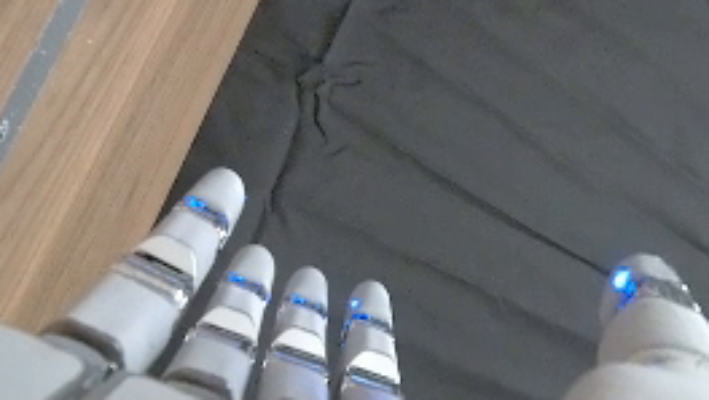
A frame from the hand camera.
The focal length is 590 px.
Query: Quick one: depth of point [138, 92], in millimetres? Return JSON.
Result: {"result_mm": 359}
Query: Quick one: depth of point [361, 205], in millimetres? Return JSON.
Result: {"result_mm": 644}
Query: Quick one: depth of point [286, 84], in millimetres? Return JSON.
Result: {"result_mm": 643}
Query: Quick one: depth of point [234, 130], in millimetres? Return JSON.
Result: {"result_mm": 617}
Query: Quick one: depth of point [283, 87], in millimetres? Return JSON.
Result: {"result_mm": 641}
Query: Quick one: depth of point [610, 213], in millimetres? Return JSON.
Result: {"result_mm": 742}
